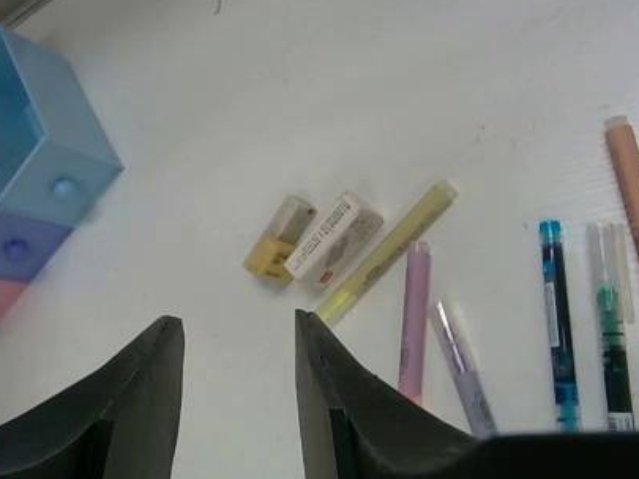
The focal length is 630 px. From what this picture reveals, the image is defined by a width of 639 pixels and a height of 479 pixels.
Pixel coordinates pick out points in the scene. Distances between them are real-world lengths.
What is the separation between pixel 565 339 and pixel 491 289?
0.04 m

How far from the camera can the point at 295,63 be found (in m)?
0.42

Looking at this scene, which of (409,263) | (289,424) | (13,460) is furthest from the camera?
(289,424)

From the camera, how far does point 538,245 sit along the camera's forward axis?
31.1 centimetres

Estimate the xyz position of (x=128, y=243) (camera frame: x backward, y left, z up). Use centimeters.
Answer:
(-47.5, 14.9, -0.3)

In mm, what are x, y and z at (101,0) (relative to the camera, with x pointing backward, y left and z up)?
(-569, 204, 224)

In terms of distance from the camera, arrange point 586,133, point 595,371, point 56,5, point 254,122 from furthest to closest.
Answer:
point 56,5 → point 254,122 → point 586,133 → point 595,371

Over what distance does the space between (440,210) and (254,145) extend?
0.15m

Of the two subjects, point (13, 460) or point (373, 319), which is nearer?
point (13, 460)

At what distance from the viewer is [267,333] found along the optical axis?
1.267 feet

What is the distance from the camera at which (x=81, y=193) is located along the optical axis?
1.616 ft

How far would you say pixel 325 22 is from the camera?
41.3 cm

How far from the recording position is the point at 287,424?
1.194ft

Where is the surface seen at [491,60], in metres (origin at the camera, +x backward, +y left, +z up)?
(-0.345, -0.092, 0.096)

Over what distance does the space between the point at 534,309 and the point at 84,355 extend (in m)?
0.34

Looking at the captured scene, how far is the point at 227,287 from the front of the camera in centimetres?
41.1

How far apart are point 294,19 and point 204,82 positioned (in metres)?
0.09

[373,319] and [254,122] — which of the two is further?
[254,122]

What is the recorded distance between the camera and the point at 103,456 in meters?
0.07

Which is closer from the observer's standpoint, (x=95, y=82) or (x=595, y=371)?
(x=595, y=371)

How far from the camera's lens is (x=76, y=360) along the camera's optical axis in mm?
481

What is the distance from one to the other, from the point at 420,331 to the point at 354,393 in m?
0.24
